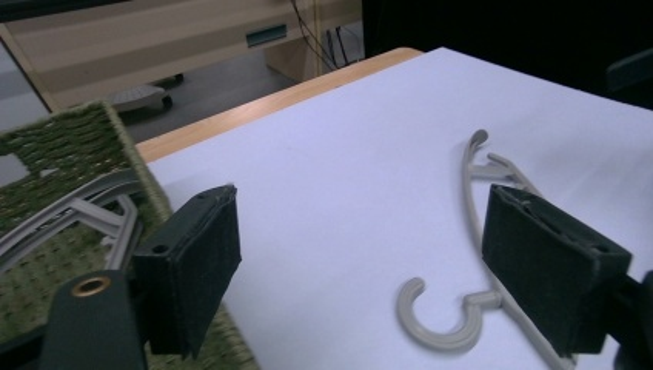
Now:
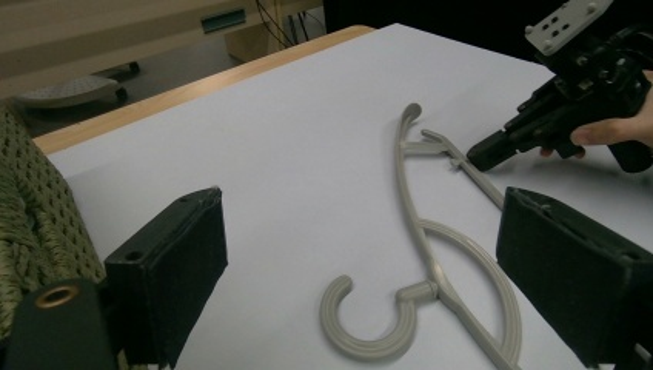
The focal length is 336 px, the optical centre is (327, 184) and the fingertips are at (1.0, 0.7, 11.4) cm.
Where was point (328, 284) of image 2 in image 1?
[403, 284]
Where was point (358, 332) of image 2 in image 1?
[430, 326]
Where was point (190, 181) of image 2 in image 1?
[269, 193]
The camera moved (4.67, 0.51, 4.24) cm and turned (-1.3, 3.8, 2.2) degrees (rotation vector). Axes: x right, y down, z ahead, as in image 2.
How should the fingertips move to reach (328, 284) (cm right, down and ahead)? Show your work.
Match in image 1: (403, 284)
Lens distortion: small
With the camera's turn undone = (403, 284) rotated by (1.3, -3.8, -2.2) degrees = (383, 272)
Shift in x = 383 - 328 = 55 px
Pixels from centre = 383 - 327 = 56 px
Depth = (focal length * move right - pixels from centre * move ahead) / shift = (336 * 4.67 - 56 * 4.24) / 55 = (1569.12 - 237.44) / 55 = 1331.68 / 55 = 24.2 cm
Right of the camera = (x - centre x) * depth / focal length = (328 - 327) * 24.2 / 336 = 0.1 cm
Down from the camera = (y - centre y) * depth / focal length = (284 - 184) * 24.2 / 336 = 7.2 cm
From the fingertips = (right, down, depth) - fingertips = (0.1, 7.2, 24.2) - (1.0, 0.7, 11.4) = (-0.9, 6.5, 12.8) cm
Between the fingers? no
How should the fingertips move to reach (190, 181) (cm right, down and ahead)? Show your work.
Match in image 1: (269, 193)
Lens distortion: small
With the camera's turn undone = (269, 193) rotated by (1.3, -3.8, -2.2) degrees = (246, 188)
Shift in x = 246 - 190 = 56 px
Pixels from centre = 246 - 327 = -81 px
Depth = (focal length * move right - pixels from centre * move ahead) / shift = (336 * 4.67 - (-81) * 4.24) / 56 = (1569.12 - (-343.44)) / 56 = 1912.56 / 56 = 34.2 cm
Right of the camera = (x - centre x) * depth / focal length = (190 - 327) * 34.2 / 336 = -13.9 cm
Down from the camera = (y - centre y) * depth / focal length = (181 - 184) * 34.2 / 336 = -0.3 cm
From the fingertips = (right, down, depth) - fingertips = (-13.9, -0.3, 34.2) - (1.0, 0.7, 11.4) = (-14.9, -1.0, 22.8) cm
Between the fingers? no
